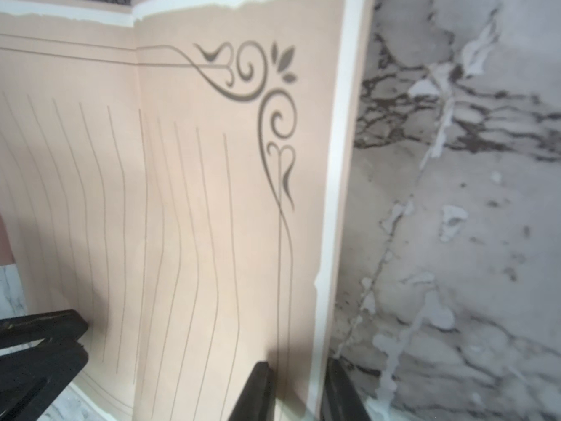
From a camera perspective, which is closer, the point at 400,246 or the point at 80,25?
the point at 400,246

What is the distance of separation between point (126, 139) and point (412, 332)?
0.395ft

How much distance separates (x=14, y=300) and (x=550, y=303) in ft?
0.915

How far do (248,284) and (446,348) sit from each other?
63 millimetres

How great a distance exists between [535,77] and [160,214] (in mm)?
121

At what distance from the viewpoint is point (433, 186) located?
0.079m

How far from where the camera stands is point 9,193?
159mm

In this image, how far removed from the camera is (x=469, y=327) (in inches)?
3.05

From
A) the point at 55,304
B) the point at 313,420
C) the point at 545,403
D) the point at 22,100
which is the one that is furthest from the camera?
the point at 55,304

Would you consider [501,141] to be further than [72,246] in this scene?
No

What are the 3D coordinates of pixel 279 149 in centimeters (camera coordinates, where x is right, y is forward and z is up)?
(0.0, 8.1, 1.6)

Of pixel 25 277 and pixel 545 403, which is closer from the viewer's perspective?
pixel 545 403

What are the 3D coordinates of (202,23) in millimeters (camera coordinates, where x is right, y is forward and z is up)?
(-21, 80, 48)

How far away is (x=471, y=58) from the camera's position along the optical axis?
74 millimetres

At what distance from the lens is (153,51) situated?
0.094m

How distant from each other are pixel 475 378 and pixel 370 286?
37 mm

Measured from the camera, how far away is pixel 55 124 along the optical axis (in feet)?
0.410

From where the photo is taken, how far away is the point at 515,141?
0.071m

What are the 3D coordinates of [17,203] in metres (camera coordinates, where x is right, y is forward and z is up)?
(-0.142, 0.158, 0.003)

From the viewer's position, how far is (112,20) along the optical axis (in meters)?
0.102

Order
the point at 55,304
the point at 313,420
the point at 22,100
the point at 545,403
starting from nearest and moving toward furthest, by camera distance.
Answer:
1. the point at 545,403
2. the point at 313,420
3. the point at 22,100
4. the point at 55,304

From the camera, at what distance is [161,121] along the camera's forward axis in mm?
98

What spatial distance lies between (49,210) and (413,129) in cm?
16.9
